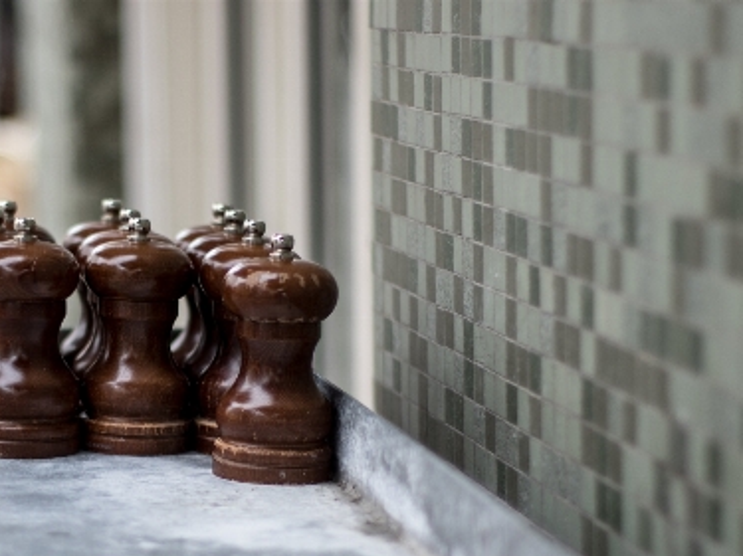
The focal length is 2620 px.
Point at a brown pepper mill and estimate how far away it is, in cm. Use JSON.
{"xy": [276, 372], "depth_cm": 133.2}
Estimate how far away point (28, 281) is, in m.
1.352
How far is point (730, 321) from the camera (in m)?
1.092
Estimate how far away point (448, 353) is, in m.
1.371
